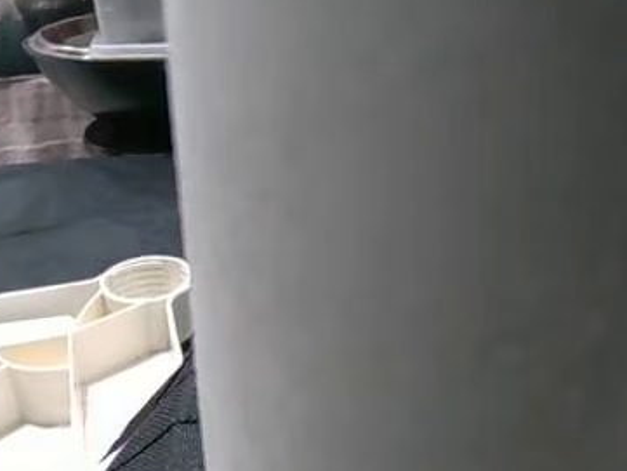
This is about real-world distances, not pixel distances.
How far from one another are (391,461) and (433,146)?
2.2 cm

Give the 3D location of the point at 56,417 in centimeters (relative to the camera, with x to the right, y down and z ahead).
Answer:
(-11.0, 7.9, 30.0)

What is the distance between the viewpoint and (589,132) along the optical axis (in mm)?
40

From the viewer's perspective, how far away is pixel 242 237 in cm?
4.9

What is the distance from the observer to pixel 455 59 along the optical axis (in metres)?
0.040

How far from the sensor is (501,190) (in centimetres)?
4.1

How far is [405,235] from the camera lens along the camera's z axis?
0.044 meters

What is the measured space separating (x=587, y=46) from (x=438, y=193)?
0.011 m

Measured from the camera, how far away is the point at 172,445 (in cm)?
7.2

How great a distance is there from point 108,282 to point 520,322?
1.120 ft

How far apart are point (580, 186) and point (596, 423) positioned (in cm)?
1.6

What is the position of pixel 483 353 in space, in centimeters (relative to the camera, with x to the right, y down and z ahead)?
(1.1, 0.8, 4.5)

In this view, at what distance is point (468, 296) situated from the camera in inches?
1.73

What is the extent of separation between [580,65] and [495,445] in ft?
0.082

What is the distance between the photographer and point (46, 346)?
1.049 ft

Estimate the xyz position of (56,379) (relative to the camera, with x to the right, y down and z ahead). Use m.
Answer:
(-0.110, 0.062, 0.299)

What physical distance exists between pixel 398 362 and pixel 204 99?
0.022 meters

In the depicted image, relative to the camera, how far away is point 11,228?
514 millimetres
